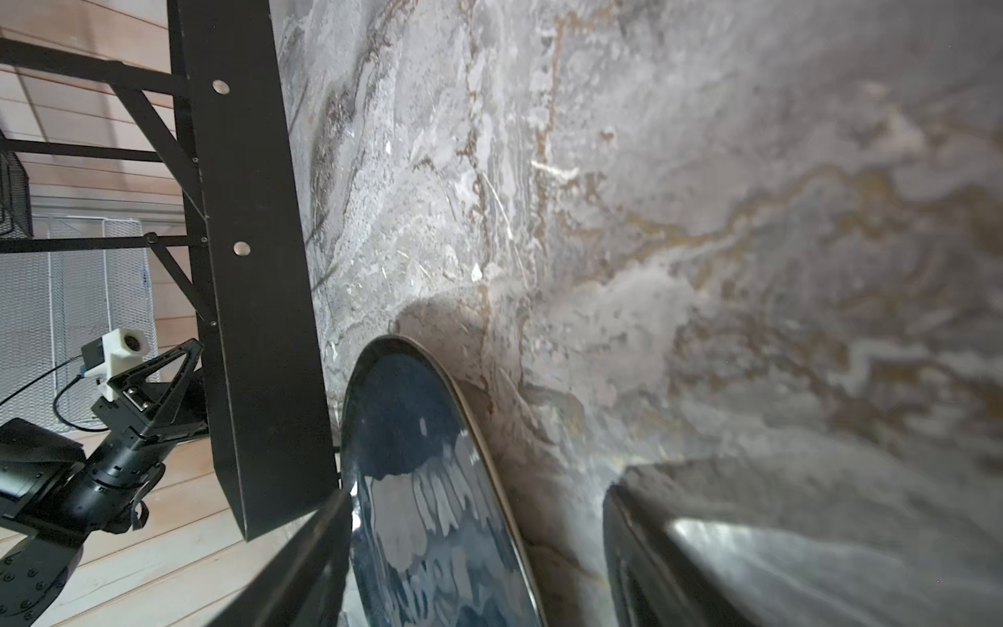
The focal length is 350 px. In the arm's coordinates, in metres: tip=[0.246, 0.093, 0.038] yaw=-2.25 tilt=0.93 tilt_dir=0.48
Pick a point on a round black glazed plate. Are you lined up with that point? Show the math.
Round black glazed plate: at (429, 488)
Spot straight below the gripper: (545, 465)
Gap right in the picture ≈ -0.051 m
Gap up in the picture ≈ -0.029 m
Picture right, in the arm's axes = (cos(yaw), sin(yaw)) = (cos(-2.25), sin(-2.25)) = (-0.628, -0.778)
Picture up, in the arm's axes = (-sin(yaw), cos(yaw)) = (0.778, -0.628)
Move = gap right * picture right + gap up * picture up = -0.051 * (-0.628, -0.778) + (-0.029) * (0.778, -0.628) = (0.009, 0.058) m
New position = tip + move = (0.246, 0.093) + (0.009, 0.058) = (0.255, 0.151) m
Length of the move = sqrt(0.009^2 + 0.058^2) = 0.059 m
Lined up (within 0.02 m)? 0.059 >= 0.02, so no
